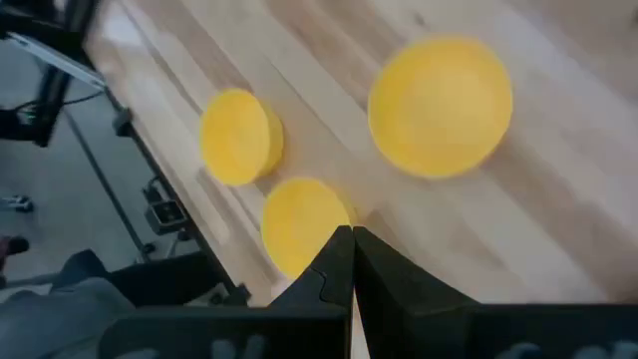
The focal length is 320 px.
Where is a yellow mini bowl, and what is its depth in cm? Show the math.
Location: (242, 133)
Endpoints: (241, 90), (241, 183)
Span in the image = 183 - 90 = 93 px
Actual span: about 11.3 cm
Depth = focal length * actual span / span in the image = 320 * 11.3 / 93 = 38.9 cm
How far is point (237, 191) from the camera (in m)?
0.47
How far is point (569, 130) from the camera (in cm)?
26.6
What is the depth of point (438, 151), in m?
0.29
